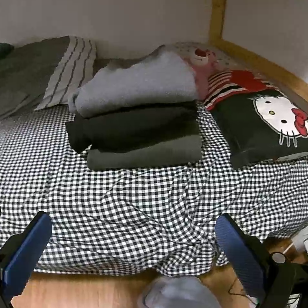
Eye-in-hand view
The distance from the checked bed sheet located at (134,207) to the black cat-print cushion located at (273,126) is 47.6 cm.
The distance between the lens and the black cat-print cushion located at (273,126) is 53.7 cm.
The straight-line distance between the spot at (19,47) and the spot at (134,45) is 82.9 cm.
The z-distance from the camera to the checked bed sheet located at (134,207) is 44.5 cm.
The actual distance between the spot at (280,91) and the spot at (194,23) is close to 85.2 cm.
